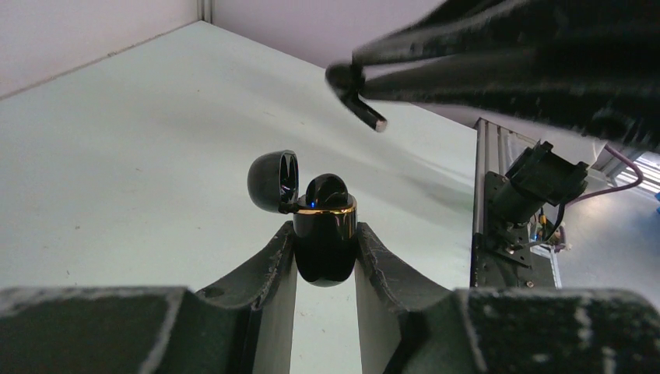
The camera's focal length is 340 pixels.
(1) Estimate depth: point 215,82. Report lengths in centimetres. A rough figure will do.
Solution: The depth is 63 cm.
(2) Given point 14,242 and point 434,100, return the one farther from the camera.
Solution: point 14,242
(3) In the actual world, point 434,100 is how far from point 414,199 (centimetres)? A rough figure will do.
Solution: Approximately 44 cm.
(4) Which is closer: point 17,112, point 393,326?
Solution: Pretty sure it's point 393,326.
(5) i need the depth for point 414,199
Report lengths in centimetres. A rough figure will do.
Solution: It's about 54 cm away.
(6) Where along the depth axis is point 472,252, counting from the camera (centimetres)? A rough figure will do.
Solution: It's 49 cm away.
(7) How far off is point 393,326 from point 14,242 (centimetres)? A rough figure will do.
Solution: That's roughly 45 cm.
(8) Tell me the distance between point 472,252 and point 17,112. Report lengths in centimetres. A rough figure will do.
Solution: My estimate is 68 cm.
